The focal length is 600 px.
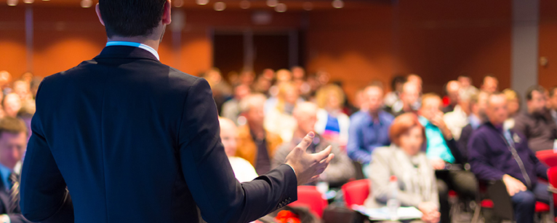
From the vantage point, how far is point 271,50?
1527 centimetres

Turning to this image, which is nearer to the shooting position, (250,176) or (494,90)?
(250,176)

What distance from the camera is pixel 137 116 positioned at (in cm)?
121

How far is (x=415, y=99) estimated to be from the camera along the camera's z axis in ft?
22.5

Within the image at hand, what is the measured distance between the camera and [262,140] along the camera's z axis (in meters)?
5.62

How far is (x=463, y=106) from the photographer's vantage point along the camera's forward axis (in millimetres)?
7564

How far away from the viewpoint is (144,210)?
122 centimetres

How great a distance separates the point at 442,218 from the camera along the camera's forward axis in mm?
5543

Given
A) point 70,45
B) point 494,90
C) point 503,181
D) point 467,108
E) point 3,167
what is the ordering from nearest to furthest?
point 3,167 < point 503,181 < point 467,108 < point 494,90 < point 70,45

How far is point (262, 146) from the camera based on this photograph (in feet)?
18.3

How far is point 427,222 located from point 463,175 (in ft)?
6.34

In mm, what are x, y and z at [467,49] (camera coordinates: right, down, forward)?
(3339, -1087, 10716)

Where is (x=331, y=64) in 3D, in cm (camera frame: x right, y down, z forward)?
(129, -115, 1482)

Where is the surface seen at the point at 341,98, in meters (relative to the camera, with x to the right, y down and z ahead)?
(0.82, -0.16, 7.82)

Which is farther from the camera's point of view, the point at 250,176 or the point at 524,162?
the point at 524,162

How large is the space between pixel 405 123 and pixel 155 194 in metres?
3.39

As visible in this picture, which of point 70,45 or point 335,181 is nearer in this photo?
point 335,181

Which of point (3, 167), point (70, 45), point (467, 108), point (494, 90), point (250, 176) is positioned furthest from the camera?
point (70, 45)

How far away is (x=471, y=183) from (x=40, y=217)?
5031mm

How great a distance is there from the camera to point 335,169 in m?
5.25

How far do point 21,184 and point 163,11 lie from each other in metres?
0.53

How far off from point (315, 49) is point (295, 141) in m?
10.5

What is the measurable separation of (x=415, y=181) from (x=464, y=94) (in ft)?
12.7
